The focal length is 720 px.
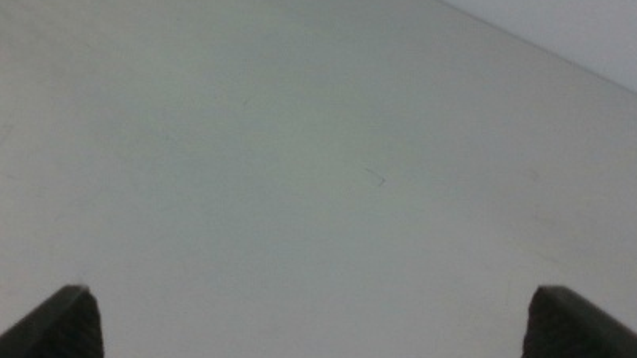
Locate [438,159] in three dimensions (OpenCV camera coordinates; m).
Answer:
(0.085, -0.014, 0.516)

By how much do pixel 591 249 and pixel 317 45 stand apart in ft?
0.847

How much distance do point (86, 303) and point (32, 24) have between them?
1.691ft

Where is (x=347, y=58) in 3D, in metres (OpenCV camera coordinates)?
(0.024, -0.098, 0.581)

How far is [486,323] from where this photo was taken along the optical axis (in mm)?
431

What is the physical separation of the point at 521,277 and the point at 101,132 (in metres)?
0.293

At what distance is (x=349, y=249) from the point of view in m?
0.454

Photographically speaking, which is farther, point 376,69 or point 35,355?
point 376,69

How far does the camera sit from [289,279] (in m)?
0.433

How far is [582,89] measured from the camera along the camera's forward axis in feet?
1.929

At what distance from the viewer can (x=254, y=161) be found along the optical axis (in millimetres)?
494

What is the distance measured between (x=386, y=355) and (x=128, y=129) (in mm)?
235

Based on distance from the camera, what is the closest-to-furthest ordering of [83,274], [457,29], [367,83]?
[83,274], [367,83], [457,29]

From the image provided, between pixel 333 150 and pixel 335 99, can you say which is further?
pixel 335 99

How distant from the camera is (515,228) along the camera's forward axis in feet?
1.581

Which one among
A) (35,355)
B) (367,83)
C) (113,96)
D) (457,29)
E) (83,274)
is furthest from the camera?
(457,29)

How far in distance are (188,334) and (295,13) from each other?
0.319 m

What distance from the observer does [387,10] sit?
24.91 inches

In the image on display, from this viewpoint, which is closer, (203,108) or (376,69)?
(203,108)

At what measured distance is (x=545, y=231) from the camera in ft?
1.584

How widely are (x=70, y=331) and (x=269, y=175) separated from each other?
38.6cm

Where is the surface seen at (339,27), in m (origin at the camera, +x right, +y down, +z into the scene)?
(0.018, -0.129, 0.608)

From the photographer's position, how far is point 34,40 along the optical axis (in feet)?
1.811
